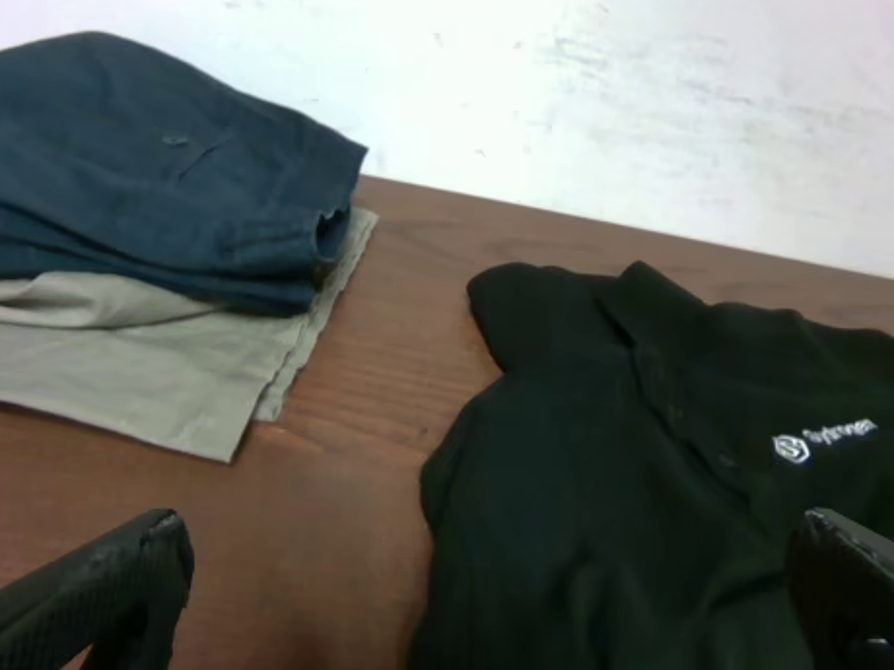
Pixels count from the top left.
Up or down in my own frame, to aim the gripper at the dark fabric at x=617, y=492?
Down.
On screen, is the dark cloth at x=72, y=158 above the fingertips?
Yes.
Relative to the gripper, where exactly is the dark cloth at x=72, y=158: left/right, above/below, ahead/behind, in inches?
Left: 8.7 inches, up: 0.2 inches and forward: 10.2 inches.
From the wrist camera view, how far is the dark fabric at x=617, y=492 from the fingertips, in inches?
Approx. 9.6 inches.
